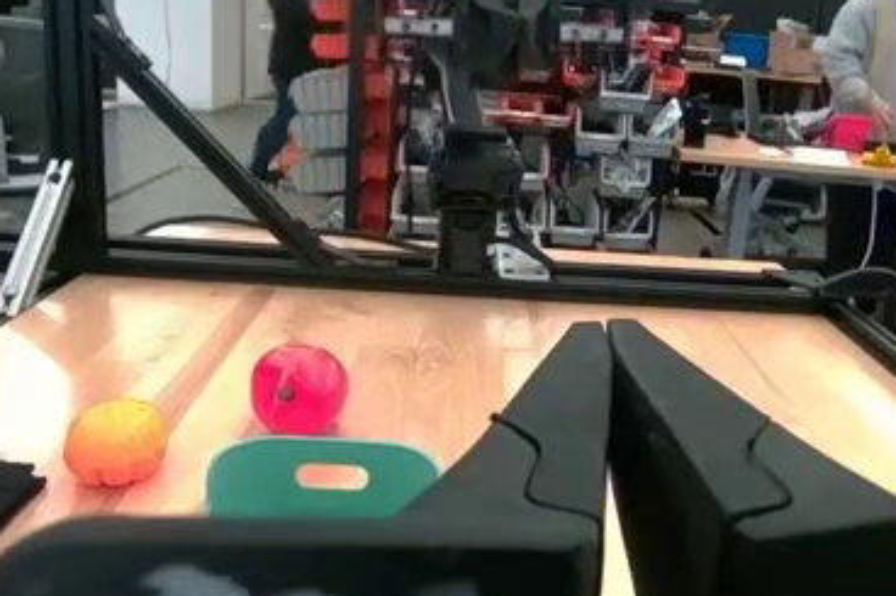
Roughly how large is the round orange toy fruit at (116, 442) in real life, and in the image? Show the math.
True size ≈ 4.5 cm
Edge pixels: (116, 400), (116, 485)
Size in pixels = 485 − 400 = 85 px
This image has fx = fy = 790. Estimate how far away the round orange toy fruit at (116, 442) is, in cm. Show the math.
Distance from the camera = focal length × true size ÷ size in pixels = 790 × 4.5 ÷ 85 = 41.8 cm
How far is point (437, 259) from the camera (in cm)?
78.2
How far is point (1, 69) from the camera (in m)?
2.87
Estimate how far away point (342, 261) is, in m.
0.75
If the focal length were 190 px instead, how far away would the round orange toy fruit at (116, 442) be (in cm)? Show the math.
Distance from the camera = focal length × true size ÷ size in pixels = 190 × 4.5 ÷ 85 = 10.1 cm
